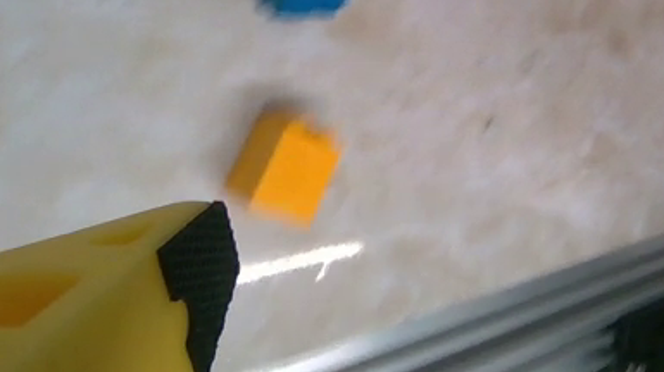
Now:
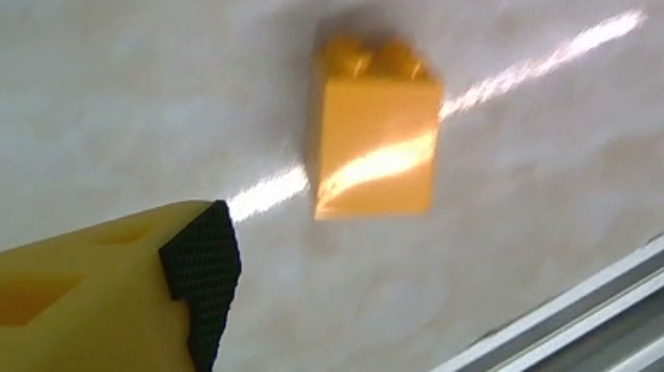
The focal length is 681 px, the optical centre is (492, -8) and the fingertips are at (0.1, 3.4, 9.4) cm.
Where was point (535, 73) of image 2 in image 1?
[372, 175]
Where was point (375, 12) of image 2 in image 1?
[302, 104]
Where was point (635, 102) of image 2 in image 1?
[420, 216]
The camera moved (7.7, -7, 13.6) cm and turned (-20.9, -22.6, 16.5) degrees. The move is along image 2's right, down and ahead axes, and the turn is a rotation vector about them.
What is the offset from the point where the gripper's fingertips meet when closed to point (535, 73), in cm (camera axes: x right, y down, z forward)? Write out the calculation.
Match in image 1: (372, 175)
Lens distortion: small
Corrected for the turn = (372, 175) rotated by (20.9, 22.6, -16.5) degrees = (664, -90)
Shift in y = -90 - 73 = -163 px
Pixels from centre = -90 - (-8) = -82 px
Depth = (focal length * move down - pixels from centre * move ahead) / shift = (681 * (-7) - (-82) * 13.6) / (-163) = (-4767 - (-1115.2)) / (-163) = -3651.8 / (-163) = 22.4 cm
Right of the camera = (x - centre x) * depth / focal length = (535 - 492) * 22.4 / 681 = 1.4 cm
Down from the camera = (y - centre y) * depth / focal length = (73 - (-8)) * 22.4 / 681 = 2.7 cm
From the fingertips = (right, down, depth) - fingertips = (1.4, 2.7, 22.4) - (0.1, 3.4, 9.4) = (1.3, -0.7, 13.0) cm
Between the fingers? no
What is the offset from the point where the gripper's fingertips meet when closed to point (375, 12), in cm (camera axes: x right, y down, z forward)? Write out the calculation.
Match in image 1: (302, 104)
Lens distortion: small
Corrected for the turn = (302, 104) rotated by (20.9, 22.6, -16.5) degrees = (578, -137)
Shift in x = 578 - 375 = 203 px
Pixels from centre = 578 - 492 = 86 px
Depth = (focal length * move right - pixels from centre * move ahead) / shift = (681 * 7.7 - 86 * 13.6) / 203 = (5243.7 - 1169.6) / 203 = 4074.1 / 203 = 20.1 cm
Right of the camera = (x - centre x) * depth / focal length = (375 - 492) * 20.1 / 681 = -3.5 cm
Down from the camera = (y - centre y) * depth / focal length = (12 - (-8)) * 20.1 / 681 = 0.6 cm
From the fingertips = (right, down, depth) - fingertips = (-3.5, 0.6, 20.1) - (0.1, 3.4, 9.4) = (-3.6, -2.8, 10.7) cm
Between the fingers? no
